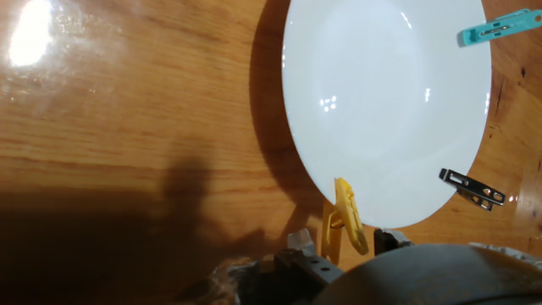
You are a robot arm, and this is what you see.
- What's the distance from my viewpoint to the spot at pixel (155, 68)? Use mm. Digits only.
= 199
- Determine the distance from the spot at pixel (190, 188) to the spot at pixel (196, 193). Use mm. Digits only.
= 5
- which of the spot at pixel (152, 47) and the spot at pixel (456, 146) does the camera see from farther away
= spot at pixel (456, 146)
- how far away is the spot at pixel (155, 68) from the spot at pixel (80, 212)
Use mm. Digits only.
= 80
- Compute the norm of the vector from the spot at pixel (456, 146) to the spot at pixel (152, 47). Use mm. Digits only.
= 234
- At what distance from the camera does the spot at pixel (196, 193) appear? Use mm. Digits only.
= 218
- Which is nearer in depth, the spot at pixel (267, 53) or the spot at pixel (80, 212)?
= spot at pixel (80, 212)
